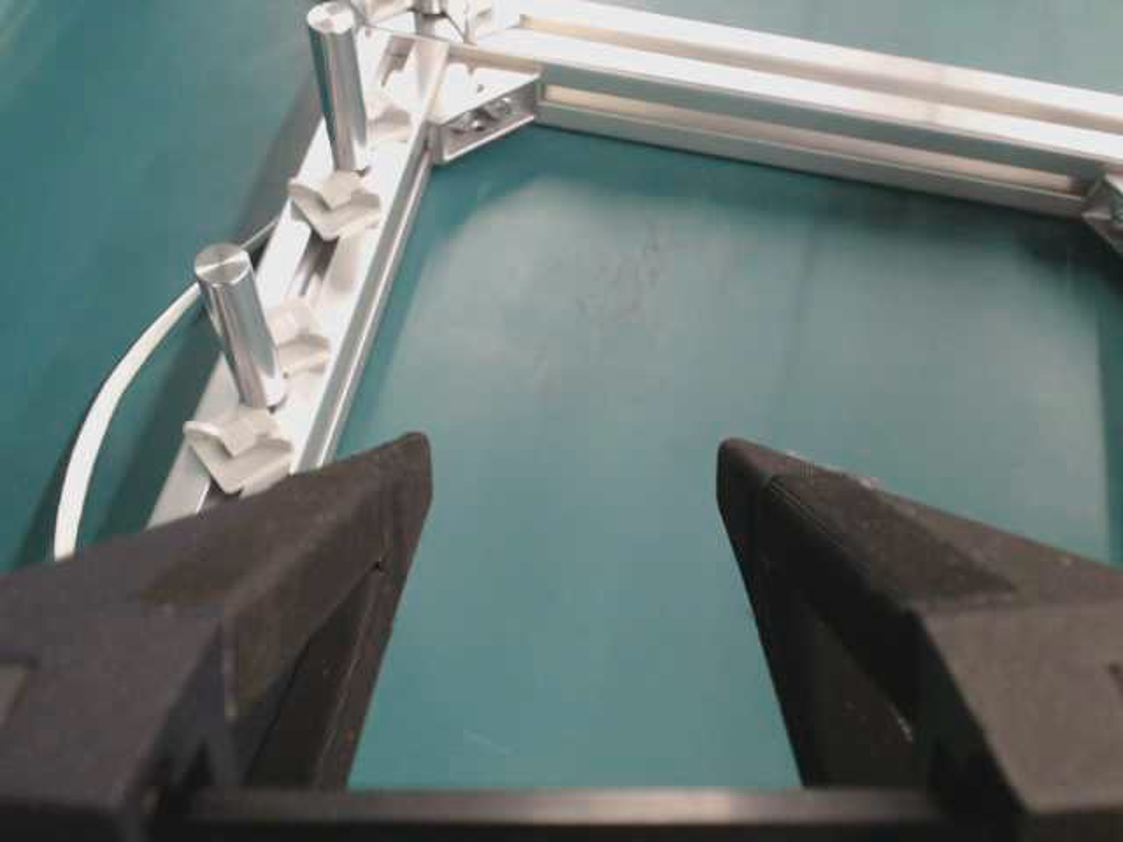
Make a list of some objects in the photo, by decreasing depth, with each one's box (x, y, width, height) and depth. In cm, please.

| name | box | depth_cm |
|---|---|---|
| metal corner bracket | [153, 0, 970, 523] | 35.3 |
| gray plastic clip | [288, 170, 93, 72] | 31.1 |
| white cable | [53, 219, 222, 342] | 29.7 |
| gray plastic clip | [267, 298, 65, 79] | 28.7 |
| silver metal cylinder | [307, 2, 63, 170] | 28.1 |
| gray plastic clip | [184, 403, 109, 92] | 26.6 |
| silver metal cylinder | [195, 244, 91, 165] | 23.8 |

